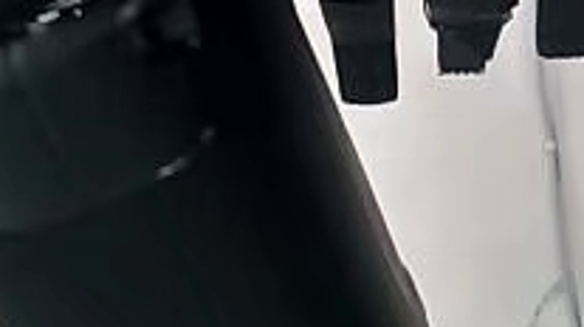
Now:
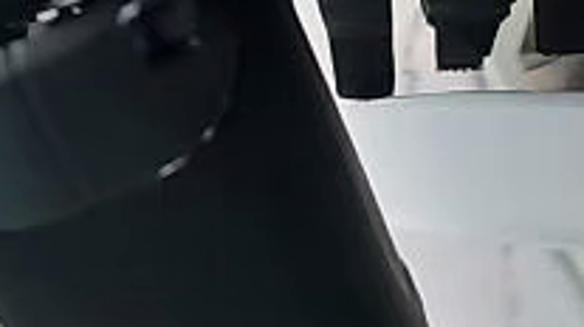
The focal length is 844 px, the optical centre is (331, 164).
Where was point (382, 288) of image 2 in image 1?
on the gripper
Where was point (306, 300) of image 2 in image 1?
on the gripper
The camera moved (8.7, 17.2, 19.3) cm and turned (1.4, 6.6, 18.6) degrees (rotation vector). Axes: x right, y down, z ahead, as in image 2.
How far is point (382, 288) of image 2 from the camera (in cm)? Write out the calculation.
Match in image 1: it moves with the camera, so can't triangulate
Depth ~ 6.7 cm
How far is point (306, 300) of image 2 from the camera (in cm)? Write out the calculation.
Match in image 1: it moves with the camera, so can't triangulate
Depth ~ 6.2 cm
